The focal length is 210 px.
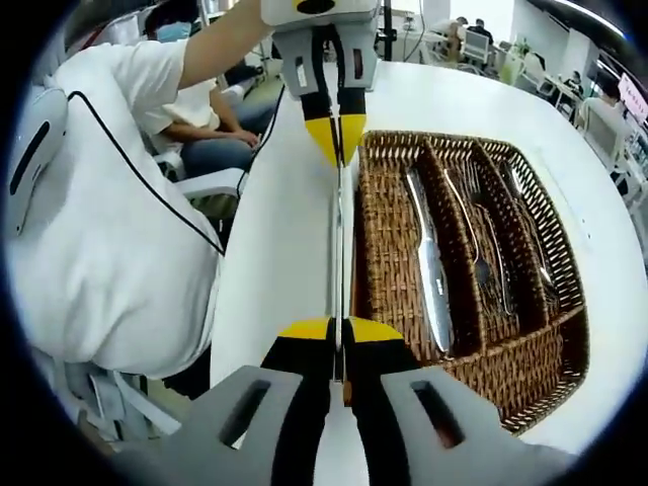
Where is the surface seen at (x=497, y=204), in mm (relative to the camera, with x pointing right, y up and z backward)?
(194, 28, -202)

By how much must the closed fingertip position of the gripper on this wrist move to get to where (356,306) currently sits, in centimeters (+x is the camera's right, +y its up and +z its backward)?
(0.9, -1.5, -5.7)

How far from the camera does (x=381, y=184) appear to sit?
25.1 centimetres

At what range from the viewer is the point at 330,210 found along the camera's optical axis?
0.25m

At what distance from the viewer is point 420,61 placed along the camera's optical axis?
1728mm

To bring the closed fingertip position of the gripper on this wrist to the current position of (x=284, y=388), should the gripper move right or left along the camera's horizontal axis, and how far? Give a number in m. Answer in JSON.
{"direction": "left", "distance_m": 0.028}

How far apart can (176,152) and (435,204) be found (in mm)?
892

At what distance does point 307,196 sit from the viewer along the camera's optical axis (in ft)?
0.86

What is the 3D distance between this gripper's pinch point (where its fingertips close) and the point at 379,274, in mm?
37

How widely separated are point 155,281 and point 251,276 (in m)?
0.17

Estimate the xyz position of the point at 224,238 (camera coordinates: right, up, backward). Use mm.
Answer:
(-216, -21, -382)

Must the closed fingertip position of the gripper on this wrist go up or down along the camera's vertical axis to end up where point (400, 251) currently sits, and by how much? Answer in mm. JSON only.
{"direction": "up", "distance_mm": 32}

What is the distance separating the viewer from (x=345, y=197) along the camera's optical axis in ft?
0.83

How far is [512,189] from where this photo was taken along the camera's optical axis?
21.9 cm

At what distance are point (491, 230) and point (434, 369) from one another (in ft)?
0.68

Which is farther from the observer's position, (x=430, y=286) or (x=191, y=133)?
(x=191, y=133)

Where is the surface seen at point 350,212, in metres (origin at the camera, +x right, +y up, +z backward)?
(0.018, 0.018, -0.242)

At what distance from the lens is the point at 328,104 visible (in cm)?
15.5

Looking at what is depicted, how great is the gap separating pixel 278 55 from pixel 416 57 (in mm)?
2525

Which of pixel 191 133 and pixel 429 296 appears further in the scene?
pixel 191 133

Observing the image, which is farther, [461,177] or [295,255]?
[461,177]

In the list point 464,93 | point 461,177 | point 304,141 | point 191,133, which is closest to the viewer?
point 461,177

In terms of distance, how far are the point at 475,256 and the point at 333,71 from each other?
0.60m

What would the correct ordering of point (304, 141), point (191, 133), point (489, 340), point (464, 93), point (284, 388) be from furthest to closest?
point (191, 133)
point (464, 93)
point (304, 141)
point (489, 340)
point (284, 388)

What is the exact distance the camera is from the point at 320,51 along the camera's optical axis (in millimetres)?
136

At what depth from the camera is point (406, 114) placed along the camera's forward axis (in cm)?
35.1

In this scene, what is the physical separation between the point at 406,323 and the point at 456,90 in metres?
0.58
